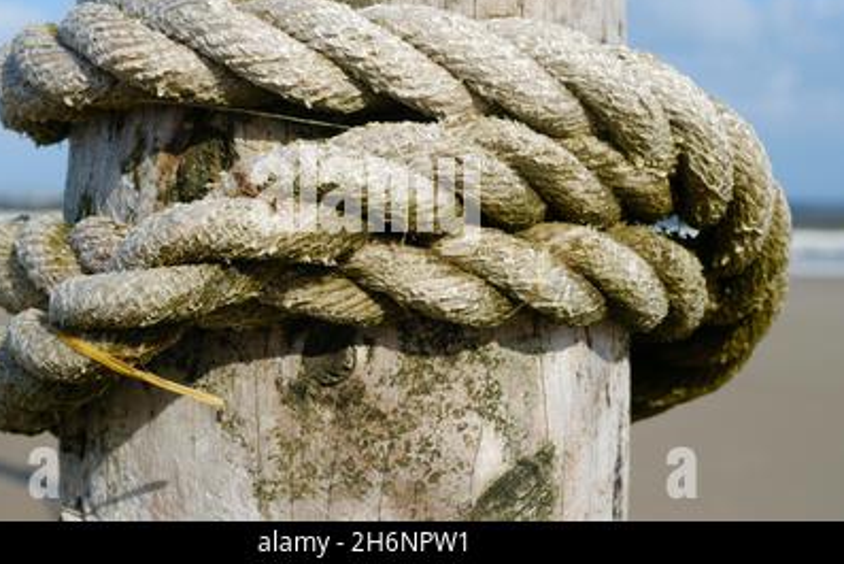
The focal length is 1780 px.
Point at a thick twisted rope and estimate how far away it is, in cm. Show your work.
Pixel: (475, 109)
Opposite edges: (3, 224), (781, 192)
Size in the image = sqrt((781 - 3)^2 + (224 - 192)^2) = 779 px
Physical size: about 33.0 cm
Depth = focal length * physical size / size in the image = 1780 * 33.0 / 779 = 75.4 cm
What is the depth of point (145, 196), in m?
0.771
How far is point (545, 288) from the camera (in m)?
0.749
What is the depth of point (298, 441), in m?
0.745
